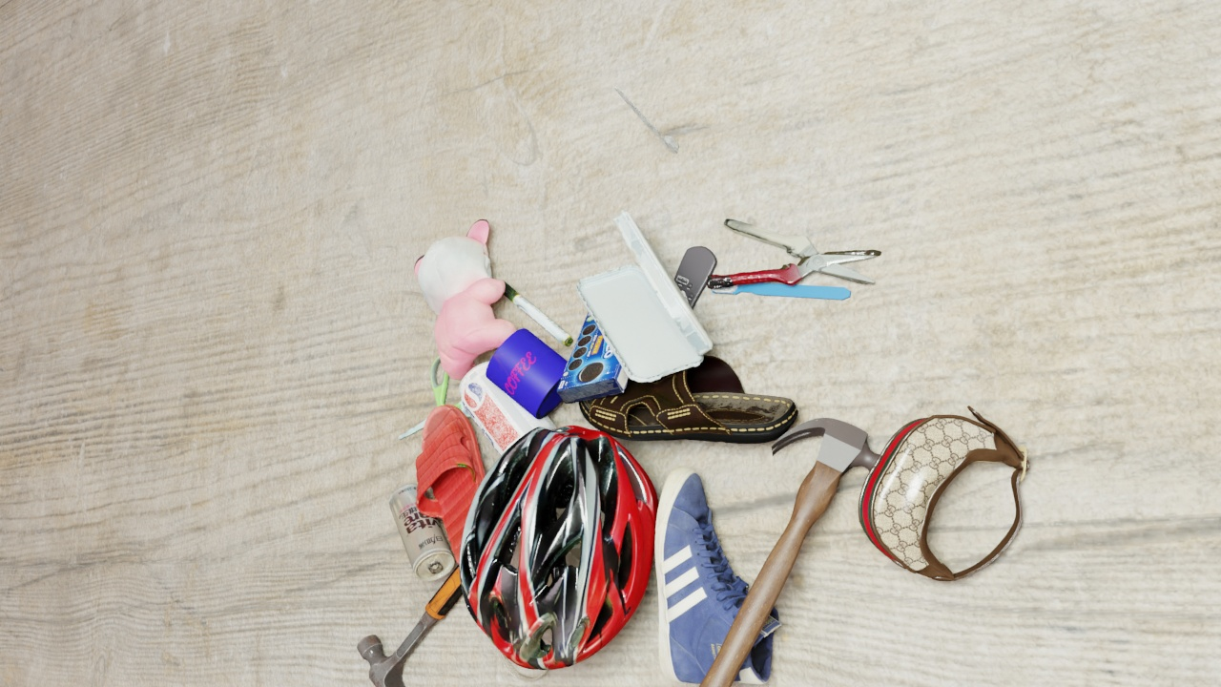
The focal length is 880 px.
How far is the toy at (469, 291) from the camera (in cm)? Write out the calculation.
Edges: (436, 241), (472, 366)
Physical size across the line of sight ≈ 17.7 cm
Size in pixels = √((472 - 436)² + (366 - 241)²) = 130 px
Distance = focal length × physical size / size in pixels = 880 × 17.7 / 130 = 119.8 cm
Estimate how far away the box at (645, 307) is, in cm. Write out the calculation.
Edges: (616, 218), (702, 360)
Physical size across the line of sight ≈ 19.4 cm
Size in pixels = √((702 - 616)² + (360 - 218)²) = 166 px
Distance = focal length × physical size / size in pixels = 880 × 19.4 / 166 = 102.8 cm
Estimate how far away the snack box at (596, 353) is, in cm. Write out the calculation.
Edges: (588, 314), (588, 400)
Physical size across the line of sight ≈ 10.3 cm
Size in pixels = 400 - 314 = 86 px
Distance = focal length × physical size / size in pixels = 880 × 10.3 / 86 = 105.4 cm
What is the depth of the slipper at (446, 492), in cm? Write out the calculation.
Edges: (445, 404), (456, 560)
Physical size across the line of sight ≈ 20.3 cm
Size in pixels = √((456 - 445)² + (560 - 404)²) = 156 px
Distance = focal length × physical size / size in pixels = 880 × 20.3 / 156 = 114.5 cm
